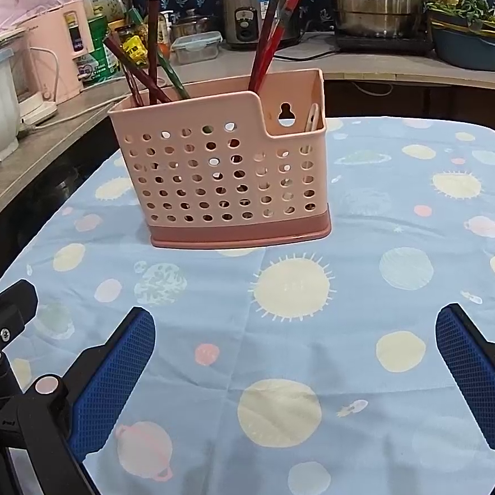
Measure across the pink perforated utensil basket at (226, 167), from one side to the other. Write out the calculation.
Physical span ≈ 16.0 cm
Edges: (214, 80), (232, 247)
Span in pixels = sqrt((232 - 214)^2 + (247 - 80)^2) = 168 px
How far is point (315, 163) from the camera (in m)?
0.288
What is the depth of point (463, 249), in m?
0.293
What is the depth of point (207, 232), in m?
0.322
